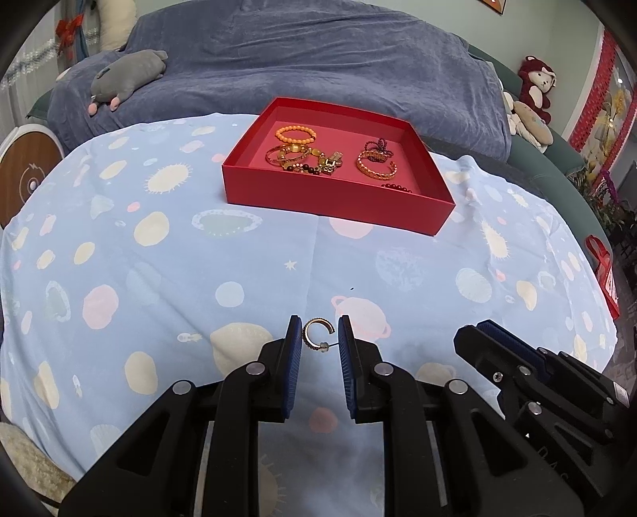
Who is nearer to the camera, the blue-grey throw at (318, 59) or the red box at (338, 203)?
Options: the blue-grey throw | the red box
the red box
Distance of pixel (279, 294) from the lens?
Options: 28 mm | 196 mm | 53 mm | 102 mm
196 mm
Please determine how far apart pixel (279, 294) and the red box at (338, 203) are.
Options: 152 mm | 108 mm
108 mm
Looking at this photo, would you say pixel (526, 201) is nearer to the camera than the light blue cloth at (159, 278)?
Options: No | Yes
No
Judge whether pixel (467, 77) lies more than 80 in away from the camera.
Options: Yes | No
No
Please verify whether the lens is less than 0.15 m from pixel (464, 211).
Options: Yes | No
No
